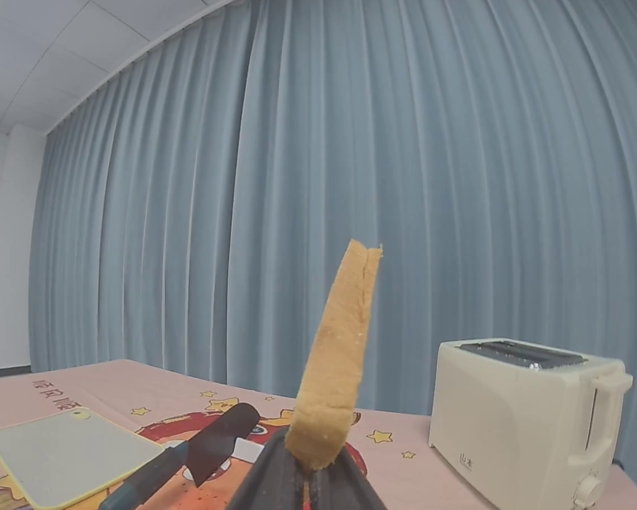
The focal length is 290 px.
Please compute the straight-line distance between point [148, 70] and the toaster at [524, 427]. (in mm) Answer: 2686 millimeters
What's the length of the vector from point [514, 347] to point [399, 245]? (in mm) Answer: 690 millimeters
Quick sanity check: point [148, 70] more than 4000 millimeters out from the camera? Yes or no? Answer: No
Tell me the distance between the camera and the toaster at [524, 427]. (in mm) Answer: 206 millimeters
Compute the depth of point [199, 142] in camera coordinates. (in mm) Answer: 1400 millimeters
From where this photo was taken, how far away is point [399, 245]? (in mm) Answer: 1000 millimeters
